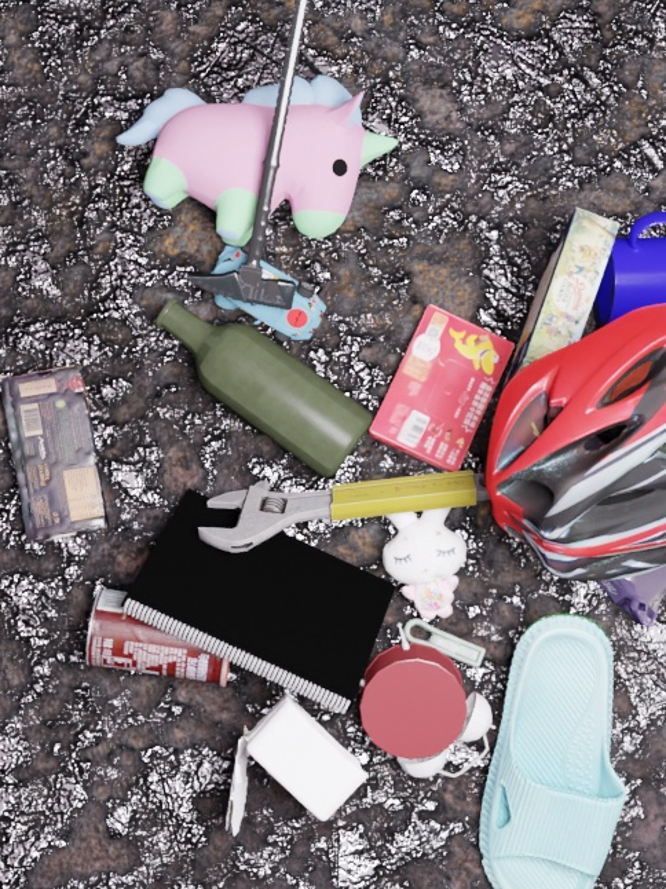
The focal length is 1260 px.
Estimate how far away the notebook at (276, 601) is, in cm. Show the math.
Edge pixels: (150, 547), (372, 651)
True size ≈ 21.1 cm
Size in pixels = √((372 − 150)² + (651 − 547)²) = 245 px
Distance from the camera = focal length × true size ÷ size in pixels = 1260 × 21.1 ÷ 245 = 108.5 cm
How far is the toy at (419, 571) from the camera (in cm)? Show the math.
Edge pixels: (427, 509), (427, 620)
True size ≈ 9.9 cm
Size in pixels = 620 − 509 = 111 px
Distance from the camera = focal length × true size ÷ size in pixels = 1260 × 9.9 ÷ 111 = 112.4 cm
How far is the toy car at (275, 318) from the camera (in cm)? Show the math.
Edge pixels: (213, 268), (320, 324)
True size ≈ 10.9 cm
Size in pixels = √((320 − 213)² + (324 − 268)²) = 121 px
Distance from the camera = focal length × true size ÷ size in pixels = 1260 × 10.9 ÷ 121 = 113.5 cm
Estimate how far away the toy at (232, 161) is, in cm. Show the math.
Edge pixels: (148, 166), (397, 145)
True size ≈ 22.2 cm
Size in pixels = √((397 − 148)² + (166 − 145)²) = 250 px
Distance from the camera = focal length × true size ÷ size in pixels = 1260 × 22.2 ÷ 250 = 111.9 cm
